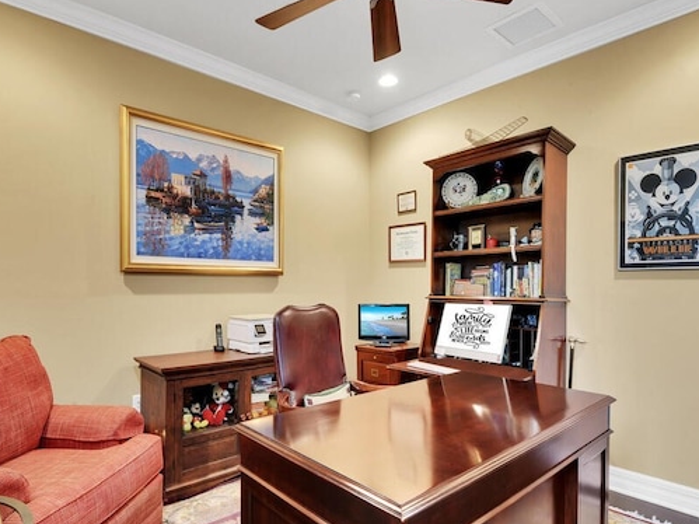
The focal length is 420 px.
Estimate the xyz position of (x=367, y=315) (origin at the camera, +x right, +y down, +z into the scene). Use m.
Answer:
(0.14, 0.46, 3.53)

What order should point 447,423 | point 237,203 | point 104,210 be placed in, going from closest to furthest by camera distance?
point 447,423 → point 104,210 → point 237,203

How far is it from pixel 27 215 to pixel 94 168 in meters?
0.48

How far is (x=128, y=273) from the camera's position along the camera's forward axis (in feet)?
8.64

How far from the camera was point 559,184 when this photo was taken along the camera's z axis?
115 inches

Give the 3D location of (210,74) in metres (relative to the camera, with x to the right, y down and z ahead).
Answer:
(-1.03, -1.37, 3.11)

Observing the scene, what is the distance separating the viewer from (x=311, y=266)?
374 cm

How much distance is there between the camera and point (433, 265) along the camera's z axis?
331cm

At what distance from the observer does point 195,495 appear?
2.39 metres

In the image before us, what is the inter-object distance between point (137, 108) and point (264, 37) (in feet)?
3.16

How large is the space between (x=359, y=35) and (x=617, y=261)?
2190mm

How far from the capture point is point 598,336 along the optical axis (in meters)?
2.83

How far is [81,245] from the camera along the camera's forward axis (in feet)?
8.02

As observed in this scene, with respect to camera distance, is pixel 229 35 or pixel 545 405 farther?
pixel 229 35

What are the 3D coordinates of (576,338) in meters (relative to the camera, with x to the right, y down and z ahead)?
(1.49, 0.51, 2.91)

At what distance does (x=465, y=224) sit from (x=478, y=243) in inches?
10.1

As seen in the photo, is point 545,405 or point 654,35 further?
point 654,35

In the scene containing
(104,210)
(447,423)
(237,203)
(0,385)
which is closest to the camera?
(447,423)

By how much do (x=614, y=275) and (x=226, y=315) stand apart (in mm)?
2630

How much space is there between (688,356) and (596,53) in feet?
6.37

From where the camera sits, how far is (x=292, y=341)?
2.24 m

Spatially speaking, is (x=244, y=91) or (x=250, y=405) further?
(x=244, y=91)

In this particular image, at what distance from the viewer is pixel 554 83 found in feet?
10.2
